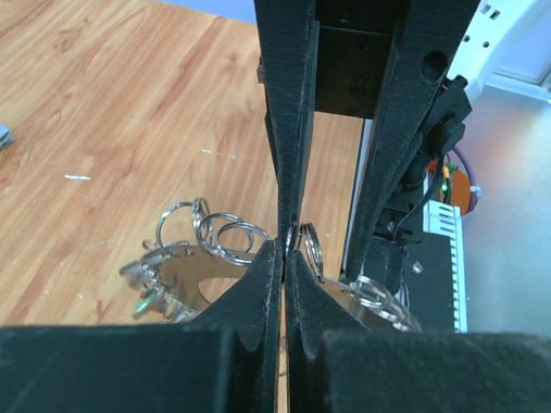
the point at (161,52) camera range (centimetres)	60.6
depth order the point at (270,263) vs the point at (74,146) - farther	point at (74,146)
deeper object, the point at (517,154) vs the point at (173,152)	point at (517,154)
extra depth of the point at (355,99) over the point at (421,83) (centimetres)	5.1
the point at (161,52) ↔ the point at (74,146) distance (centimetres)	20.6
